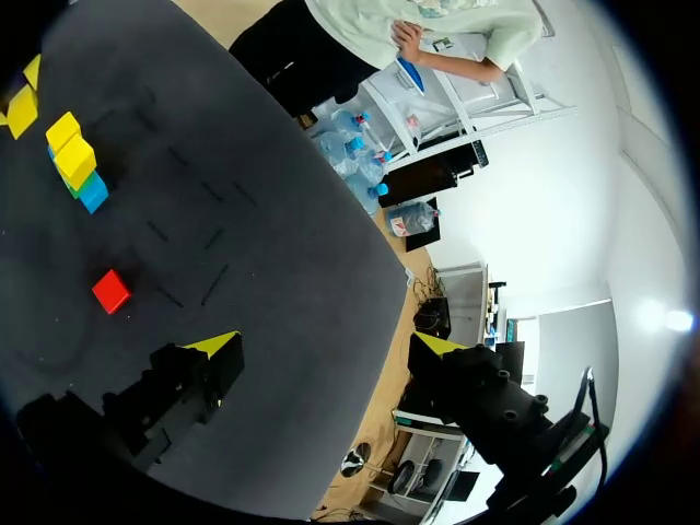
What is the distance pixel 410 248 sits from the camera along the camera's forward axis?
199.4cm

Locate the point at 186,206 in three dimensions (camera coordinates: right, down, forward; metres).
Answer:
(-0.172, -0.056, 0.226)

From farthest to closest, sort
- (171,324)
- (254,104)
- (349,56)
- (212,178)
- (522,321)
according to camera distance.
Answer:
(522,321) > (349,56) > (254,104) > (212,178) > (171,324)

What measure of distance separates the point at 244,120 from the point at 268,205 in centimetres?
14.4

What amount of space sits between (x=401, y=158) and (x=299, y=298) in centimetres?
136.6

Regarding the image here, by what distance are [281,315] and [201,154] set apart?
9.45 inches

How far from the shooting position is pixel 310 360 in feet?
1.044

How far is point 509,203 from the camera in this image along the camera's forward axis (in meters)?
1.562

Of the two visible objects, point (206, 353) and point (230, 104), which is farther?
point (230, 104)

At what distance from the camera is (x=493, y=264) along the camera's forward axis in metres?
2.026

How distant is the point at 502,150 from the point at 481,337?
5.101 feet

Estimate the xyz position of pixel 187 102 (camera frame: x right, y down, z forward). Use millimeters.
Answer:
(-207, -215, 224)

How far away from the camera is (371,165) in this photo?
121.1 centimetres

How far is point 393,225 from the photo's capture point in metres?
1.868

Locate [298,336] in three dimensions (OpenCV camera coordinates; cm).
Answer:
(-5.1, 11.6, 31.2)

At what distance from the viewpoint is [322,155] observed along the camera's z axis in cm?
40.7

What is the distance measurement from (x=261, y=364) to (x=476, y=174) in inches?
78.58

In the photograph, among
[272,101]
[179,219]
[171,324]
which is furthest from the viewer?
[272,101]

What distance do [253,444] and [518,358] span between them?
2337mm

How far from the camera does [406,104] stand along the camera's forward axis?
138.3 centimetres

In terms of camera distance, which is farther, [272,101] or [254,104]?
[272,101]

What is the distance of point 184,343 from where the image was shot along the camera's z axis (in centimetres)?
20.0
